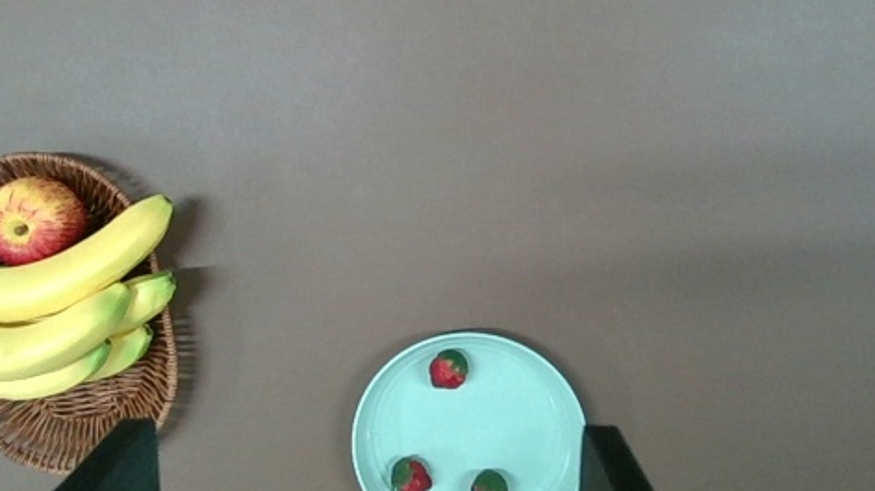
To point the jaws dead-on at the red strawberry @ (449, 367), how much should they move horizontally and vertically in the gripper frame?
Move the gripper 0.038 metres to the right and 0.119 metres down.
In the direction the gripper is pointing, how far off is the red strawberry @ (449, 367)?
0.426 metres or so.
